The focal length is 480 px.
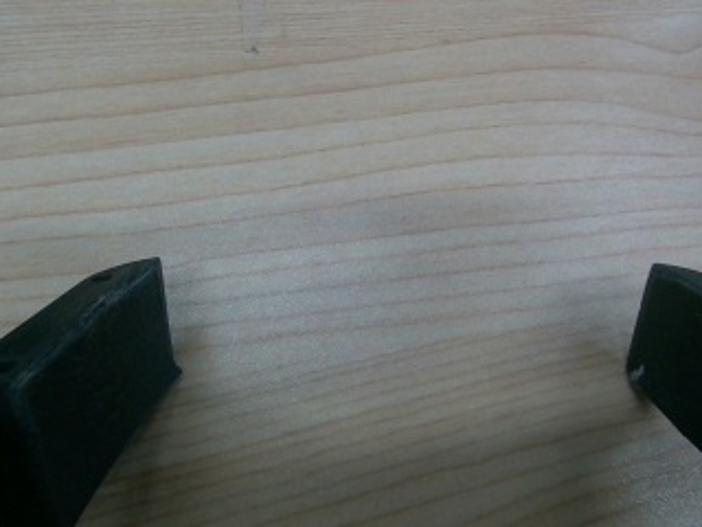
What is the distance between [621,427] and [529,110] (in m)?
0.08

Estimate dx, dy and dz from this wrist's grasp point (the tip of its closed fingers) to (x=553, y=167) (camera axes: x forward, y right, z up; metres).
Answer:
(0.002, 0.038, 0.030)

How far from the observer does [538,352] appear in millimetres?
96

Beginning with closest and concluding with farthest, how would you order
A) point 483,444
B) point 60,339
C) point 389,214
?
point 60,339 < point 483,444 < point 389,214

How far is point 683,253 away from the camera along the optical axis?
0.11m

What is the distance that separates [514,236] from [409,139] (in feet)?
0.12

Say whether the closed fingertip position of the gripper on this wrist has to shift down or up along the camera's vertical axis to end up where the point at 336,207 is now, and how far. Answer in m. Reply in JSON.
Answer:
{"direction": "up", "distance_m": 0.019}

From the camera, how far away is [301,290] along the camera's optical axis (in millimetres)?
101

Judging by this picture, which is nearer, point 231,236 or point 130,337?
point 130,337

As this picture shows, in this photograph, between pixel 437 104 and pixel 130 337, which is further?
pixel 437 104

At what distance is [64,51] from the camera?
13.0 cm

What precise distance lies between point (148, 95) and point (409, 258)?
80 millimetres

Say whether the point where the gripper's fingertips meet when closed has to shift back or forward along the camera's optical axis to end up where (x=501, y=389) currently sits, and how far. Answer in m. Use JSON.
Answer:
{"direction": "back", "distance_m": 0.020}

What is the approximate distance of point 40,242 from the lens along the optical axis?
0.10m

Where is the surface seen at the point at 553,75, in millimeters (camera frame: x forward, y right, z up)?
(127, 55, 51)

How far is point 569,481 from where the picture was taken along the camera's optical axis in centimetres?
8.6

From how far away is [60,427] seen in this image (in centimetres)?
5.9

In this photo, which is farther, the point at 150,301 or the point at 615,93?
the point at 615,93

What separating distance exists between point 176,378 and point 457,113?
9.1cm

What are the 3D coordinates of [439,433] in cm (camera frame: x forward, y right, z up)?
(8.9, 1.7, -3.2)

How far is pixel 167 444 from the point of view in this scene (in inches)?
3.46

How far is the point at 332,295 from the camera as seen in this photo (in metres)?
0.10

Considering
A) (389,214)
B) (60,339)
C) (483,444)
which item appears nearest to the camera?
(60,339)

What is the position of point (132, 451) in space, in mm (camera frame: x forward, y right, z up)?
(87, -40, -35)

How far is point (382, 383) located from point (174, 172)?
69mm

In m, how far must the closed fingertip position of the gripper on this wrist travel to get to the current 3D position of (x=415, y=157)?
0.03

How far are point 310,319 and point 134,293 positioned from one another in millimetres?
36
